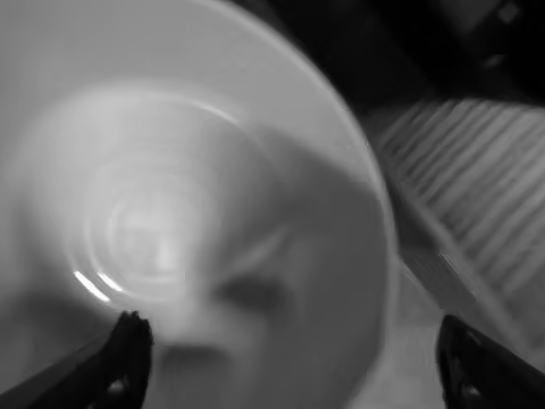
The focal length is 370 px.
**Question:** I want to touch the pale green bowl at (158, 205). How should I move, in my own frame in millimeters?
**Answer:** left by 43, up by 20 and forward by 36

